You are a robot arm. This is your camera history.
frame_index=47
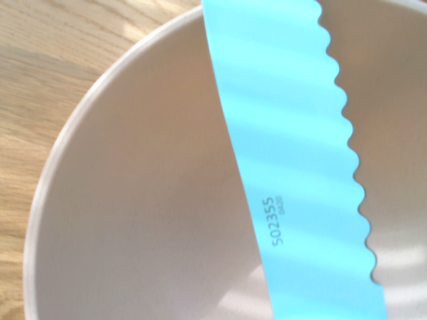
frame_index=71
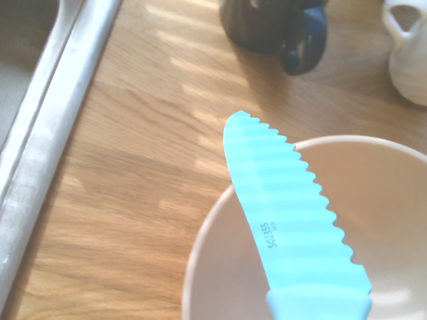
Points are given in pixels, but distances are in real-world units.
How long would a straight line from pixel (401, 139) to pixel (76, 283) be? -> 27.7 cm
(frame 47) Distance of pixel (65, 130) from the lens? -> 13.0 cm
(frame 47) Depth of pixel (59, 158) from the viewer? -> 13.0 cm
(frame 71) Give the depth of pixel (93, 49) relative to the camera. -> 32.6 cm
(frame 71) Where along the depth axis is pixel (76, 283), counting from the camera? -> 29.3 cm
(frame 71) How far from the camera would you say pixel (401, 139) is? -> 33.5 cm
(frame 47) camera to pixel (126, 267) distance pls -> 17.4 cm
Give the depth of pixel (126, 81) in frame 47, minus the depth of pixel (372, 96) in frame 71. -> -20.3 cm
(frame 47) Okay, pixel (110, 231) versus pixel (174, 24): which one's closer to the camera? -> pixel (174, 24)
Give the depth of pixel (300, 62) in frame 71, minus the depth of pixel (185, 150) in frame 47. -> 10.3 cm
